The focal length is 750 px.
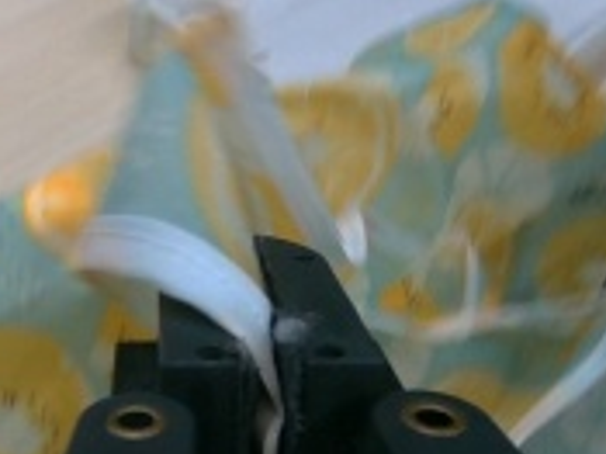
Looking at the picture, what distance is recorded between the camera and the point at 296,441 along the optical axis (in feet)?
0.26

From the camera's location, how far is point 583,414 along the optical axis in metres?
0.31

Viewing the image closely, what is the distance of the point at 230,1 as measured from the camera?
0.50m

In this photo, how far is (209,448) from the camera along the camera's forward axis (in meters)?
0.08

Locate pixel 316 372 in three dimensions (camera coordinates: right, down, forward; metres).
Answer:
(0.001, 0.015, 0.078)

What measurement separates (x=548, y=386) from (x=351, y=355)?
0.654 ft

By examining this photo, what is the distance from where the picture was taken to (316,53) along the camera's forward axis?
0.48 metres

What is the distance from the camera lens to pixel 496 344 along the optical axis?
271 millimetres

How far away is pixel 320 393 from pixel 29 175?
320 millimetres

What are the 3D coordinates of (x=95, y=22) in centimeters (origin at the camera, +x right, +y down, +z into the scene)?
(-13.4, -13.2, 47.4)

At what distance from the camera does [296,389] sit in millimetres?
79

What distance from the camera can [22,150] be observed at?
375 mm

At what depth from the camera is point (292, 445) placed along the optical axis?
3.13 inches

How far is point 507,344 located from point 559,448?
5.4 centimetres

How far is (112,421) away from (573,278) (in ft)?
0.80

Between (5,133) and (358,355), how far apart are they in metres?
0.35

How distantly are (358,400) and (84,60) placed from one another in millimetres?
405

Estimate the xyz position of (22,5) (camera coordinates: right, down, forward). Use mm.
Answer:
(-184, -146, 474)
